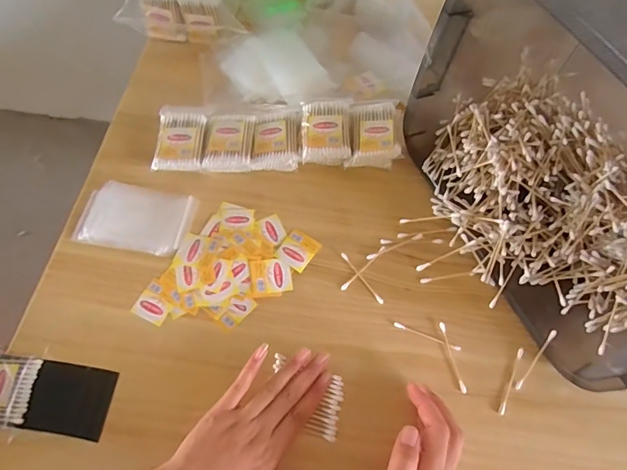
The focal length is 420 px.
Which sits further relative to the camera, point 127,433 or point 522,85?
point 522,85

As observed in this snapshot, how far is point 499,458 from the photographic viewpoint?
397mm

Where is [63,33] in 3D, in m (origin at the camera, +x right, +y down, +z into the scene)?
(-0.732, -0.589, 1.277)

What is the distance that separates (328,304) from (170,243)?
7.61 inches

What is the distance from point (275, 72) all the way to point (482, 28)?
10.97 inches

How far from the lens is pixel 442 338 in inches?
17.32

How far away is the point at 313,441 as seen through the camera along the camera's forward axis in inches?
15.96

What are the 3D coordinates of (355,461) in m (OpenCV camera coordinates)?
(0.040, 0.211, 0.393)

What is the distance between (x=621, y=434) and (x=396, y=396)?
0.223m

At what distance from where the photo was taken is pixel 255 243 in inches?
19.41

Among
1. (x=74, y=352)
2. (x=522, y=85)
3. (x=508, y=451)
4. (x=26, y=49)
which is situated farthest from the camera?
(x=26, y=49)

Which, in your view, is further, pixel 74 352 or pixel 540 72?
pixel 540 72

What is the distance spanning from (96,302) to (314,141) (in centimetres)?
29.7

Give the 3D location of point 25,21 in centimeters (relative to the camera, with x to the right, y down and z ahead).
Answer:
(-83.6, -62.1, 127.4)

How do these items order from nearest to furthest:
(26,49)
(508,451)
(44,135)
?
(508,451)
(44,135)
(26,49)

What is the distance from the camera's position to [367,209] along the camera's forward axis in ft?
1.686

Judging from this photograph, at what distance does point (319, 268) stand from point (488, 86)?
0.303 metres

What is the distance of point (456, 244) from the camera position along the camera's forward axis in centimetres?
46.6

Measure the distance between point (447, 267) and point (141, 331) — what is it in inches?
13.31

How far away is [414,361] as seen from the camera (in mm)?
433

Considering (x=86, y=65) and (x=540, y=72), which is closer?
(x=540, y=72)

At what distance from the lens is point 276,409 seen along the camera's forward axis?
0.389 metres

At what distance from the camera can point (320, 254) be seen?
19.20 inches
